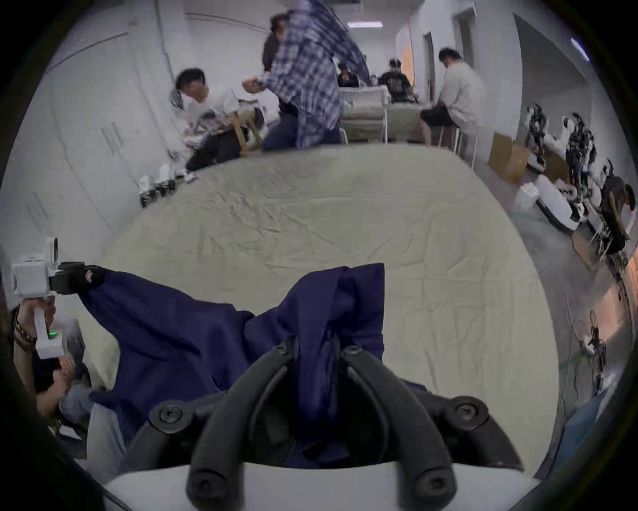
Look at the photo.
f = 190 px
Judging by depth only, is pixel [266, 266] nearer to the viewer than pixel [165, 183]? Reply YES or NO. YES
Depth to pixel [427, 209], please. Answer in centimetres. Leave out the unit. 40.1
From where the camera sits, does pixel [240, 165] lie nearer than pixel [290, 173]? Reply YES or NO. NO
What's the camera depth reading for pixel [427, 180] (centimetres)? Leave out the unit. 48.6
